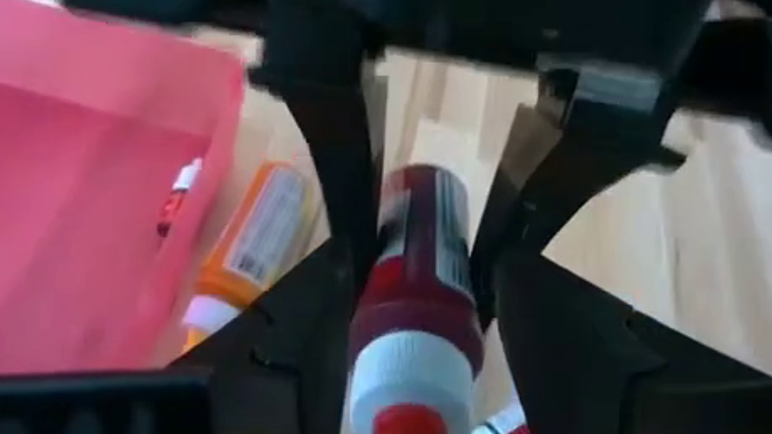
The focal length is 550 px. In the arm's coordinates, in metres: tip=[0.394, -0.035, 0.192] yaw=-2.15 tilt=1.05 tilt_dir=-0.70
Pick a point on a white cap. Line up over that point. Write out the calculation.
White cap: at (412, 370)
Where the gripper would land: (410, 299)
Error right in the picture ≈ -0.002 m
Error up in the picture ≈ -0.018 m
Picture right, in the arm's axes = (cos(yaw), sin(yaw)) = (cos(-2.15), sin(-2.15)) = (-0.547, -0.837)
Picture up, in the arm's axes = (-sin(yaw), cos(yaw)) = (0.837, -0.547)
Move = error right × picture right + error up × picture up = -0.002 × (-0.547, -0.837) + (-0.018) × (0.837, -0.547) = (-0.014, 0.012) m
Target = tip + move = (0.394, -0.035) + (-0.014, 0.012) = (0.380, -0.023) m
Length of the move = √((-0.014)² + 0.012²) = 0.018 m
Lined up before moving (within 0.02 m)? 0.018 < 0.02, so yes
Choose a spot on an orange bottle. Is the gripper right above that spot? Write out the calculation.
Orange bottle: at (259, 244)
Where the gripper would land: (410, 299)
Error right in the picture ≈ -0.040 m
Error up in the picture ≈ 0.085 m
Picture right, in the arm's axes = (cos(yaw), sin(yaw)) = (cos(-2.15), sin(-2.15)) = (-0.547, -0.837)
Picture up, in the arm's axes = (-sin(yaw), cos(yaw)) = (0.837, -0.547)
Move = error right × picture right + error up × picture up = -0.040 × (-0.547, -0.837) + 0.085 × (0.837, -0.547) = (0.093, -0.013) m
Target = tip + move = (0.394, -0.035) + (0.093, -0.013) = (0.487, -0.048) m
Length of the move = √(0.093² + (-0.013)²) = 0.094 m
Lined up (within 0.02 m)? 0.094 ≥ 0.02, so no
